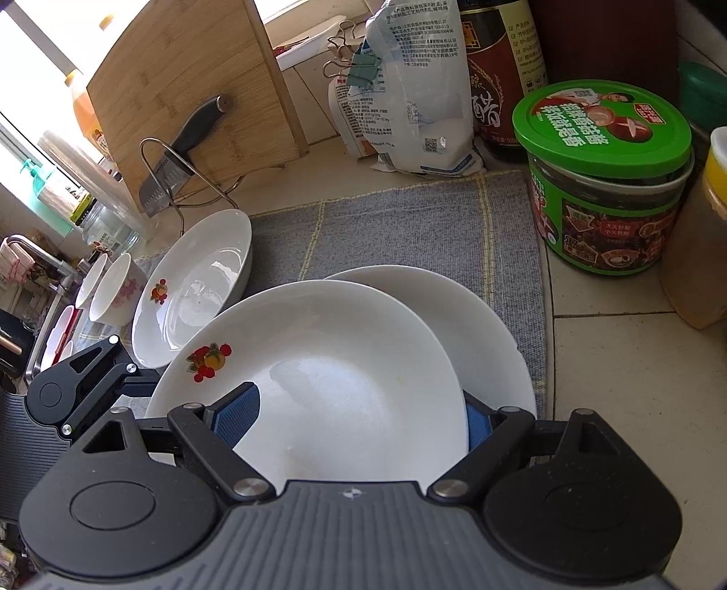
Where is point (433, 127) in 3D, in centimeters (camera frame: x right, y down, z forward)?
(5.7, -12.8, 20.8)

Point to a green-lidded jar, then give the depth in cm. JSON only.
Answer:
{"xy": [609, 181], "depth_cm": 10.3}

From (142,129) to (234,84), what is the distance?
0.182m

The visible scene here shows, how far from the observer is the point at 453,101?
184 millimetres

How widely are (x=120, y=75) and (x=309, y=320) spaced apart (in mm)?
423

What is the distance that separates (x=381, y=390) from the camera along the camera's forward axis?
0.148 m

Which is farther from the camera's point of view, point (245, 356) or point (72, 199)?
point (72, 199)

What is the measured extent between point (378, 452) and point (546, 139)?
0.523ft

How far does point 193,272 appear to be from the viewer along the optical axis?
35.0 cm

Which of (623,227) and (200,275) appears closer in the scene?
(623,227)

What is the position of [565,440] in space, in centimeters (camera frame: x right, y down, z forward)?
(5.3, 3.2, 6.7)

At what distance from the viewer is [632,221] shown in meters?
0.111

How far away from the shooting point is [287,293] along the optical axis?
17.2 cm

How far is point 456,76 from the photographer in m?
0.167

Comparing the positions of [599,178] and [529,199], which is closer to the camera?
[599,178]

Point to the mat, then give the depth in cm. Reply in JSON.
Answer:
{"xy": [409, 226], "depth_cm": 23.9}

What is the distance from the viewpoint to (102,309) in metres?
0.387

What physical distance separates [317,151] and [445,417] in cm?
35.0

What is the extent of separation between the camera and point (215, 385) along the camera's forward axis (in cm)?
17.9

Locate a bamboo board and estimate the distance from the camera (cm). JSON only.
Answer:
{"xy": [191, 86], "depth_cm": 25.7}

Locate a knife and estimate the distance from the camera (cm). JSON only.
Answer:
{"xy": [199, 125], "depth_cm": 26.3}
